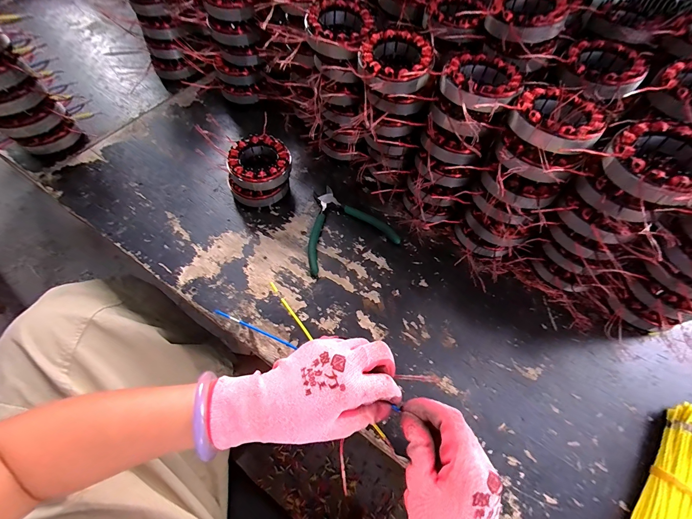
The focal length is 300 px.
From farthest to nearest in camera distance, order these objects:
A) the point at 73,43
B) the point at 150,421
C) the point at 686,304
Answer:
the point at 73,43 → the point at 686,304 → the point at 150,421

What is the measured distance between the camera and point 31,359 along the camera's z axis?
349 millimetres

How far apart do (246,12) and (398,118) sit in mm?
301

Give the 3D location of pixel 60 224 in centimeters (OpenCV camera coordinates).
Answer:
(-99.3, -12.3, 106.1)

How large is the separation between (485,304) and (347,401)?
9.69 inches

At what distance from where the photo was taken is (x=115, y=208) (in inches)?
17.67

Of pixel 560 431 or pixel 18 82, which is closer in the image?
pixel 560 431

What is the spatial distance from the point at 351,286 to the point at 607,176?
29.4cm

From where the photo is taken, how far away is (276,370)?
0.269 m

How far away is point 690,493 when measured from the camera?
0.929 feet

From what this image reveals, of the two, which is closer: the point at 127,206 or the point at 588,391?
the point at 588,391

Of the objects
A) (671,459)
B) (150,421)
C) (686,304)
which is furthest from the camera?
(686,304)

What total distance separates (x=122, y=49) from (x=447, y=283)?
2.509 ft

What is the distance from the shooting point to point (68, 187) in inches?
18.53

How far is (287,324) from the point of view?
0.373m

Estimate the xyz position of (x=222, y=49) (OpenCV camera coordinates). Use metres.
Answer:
(-0.200, -0.340, 0.493)

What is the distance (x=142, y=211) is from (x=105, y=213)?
0.164 ft

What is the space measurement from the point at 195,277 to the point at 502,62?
0.454 m

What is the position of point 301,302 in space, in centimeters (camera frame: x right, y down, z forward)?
(-5.7, 5.5, 38.9)

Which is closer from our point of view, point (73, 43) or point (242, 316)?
point (242, 316)

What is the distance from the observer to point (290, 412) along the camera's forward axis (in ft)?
0.783

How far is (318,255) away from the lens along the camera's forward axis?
0.429m

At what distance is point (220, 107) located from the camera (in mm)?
549
